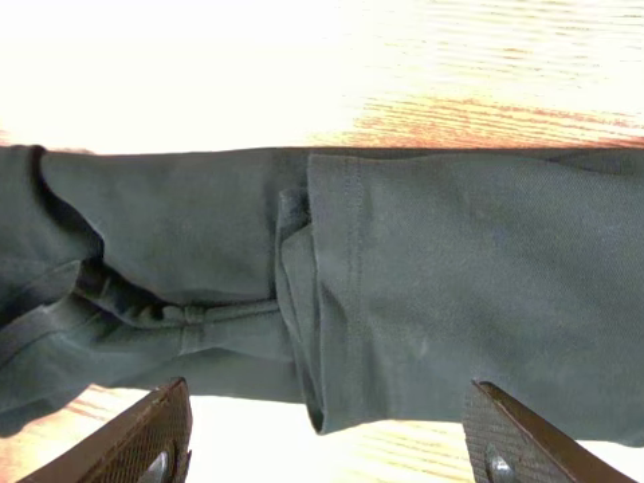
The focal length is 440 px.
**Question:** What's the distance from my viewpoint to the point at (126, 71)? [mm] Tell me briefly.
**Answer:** The camera depth at the point at (126, 71) is 226 millimeters.

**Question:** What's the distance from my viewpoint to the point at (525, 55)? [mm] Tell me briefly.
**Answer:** The camera depth at the point at (525, 55) is 183 millimeters.

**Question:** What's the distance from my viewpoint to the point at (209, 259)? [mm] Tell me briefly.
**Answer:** The camera depth at the point at (209, 259) is 228 millimeters.

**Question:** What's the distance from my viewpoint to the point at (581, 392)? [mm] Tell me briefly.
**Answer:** The camera depth at the point at (581, 392) is 189 millimeters.

